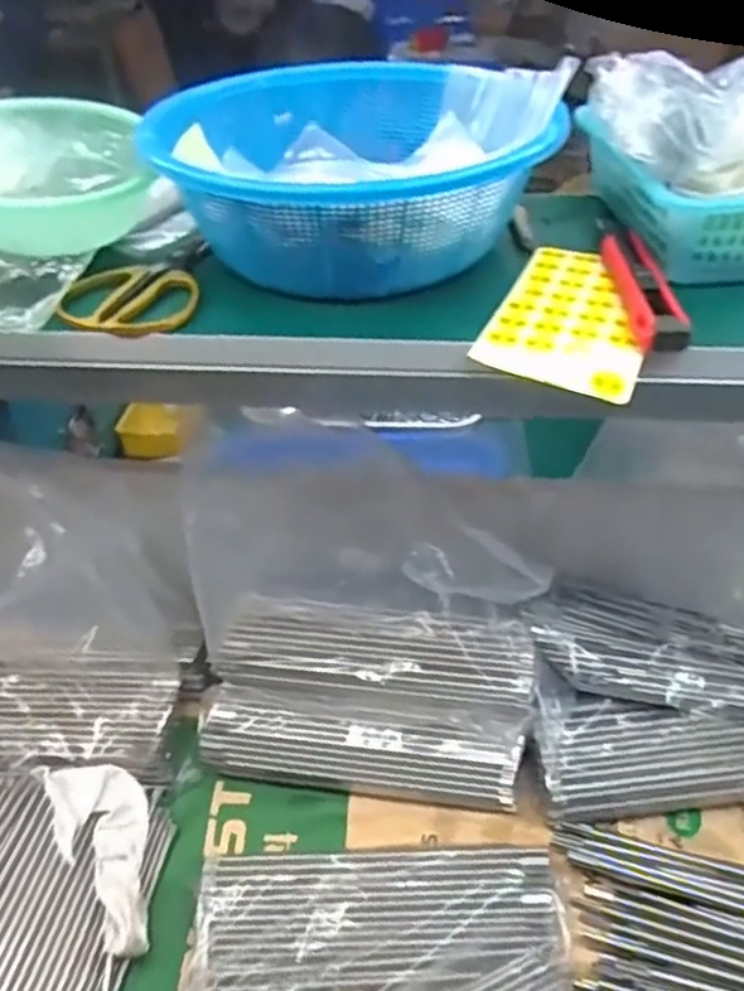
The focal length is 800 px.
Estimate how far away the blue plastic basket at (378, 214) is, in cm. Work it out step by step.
Edges: (135, 137), (568, 137)
Real size ≈ 30.0 cm
Size in the image = 568 − 135 = 433 px
Depth = focal length × real size ÷ size in the image = 800 × 30.0 ÷ 433 = 55.4 cm
